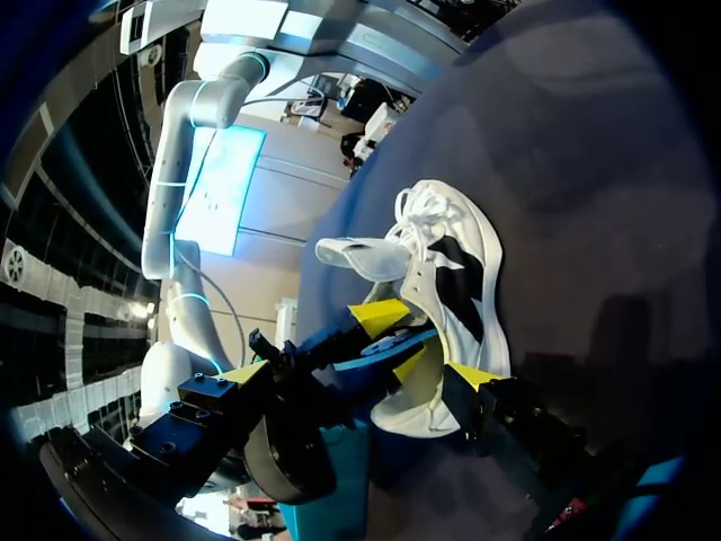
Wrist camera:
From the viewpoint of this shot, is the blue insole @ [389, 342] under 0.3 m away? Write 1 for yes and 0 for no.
1
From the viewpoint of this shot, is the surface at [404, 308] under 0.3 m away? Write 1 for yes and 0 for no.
1
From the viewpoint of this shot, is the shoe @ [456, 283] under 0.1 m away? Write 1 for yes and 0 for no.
0
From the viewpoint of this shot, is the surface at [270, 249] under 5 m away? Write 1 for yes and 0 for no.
1
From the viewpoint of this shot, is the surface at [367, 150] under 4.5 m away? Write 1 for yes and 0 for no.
1
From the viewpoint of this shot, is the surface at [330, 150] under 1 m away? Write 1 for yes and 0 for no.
0
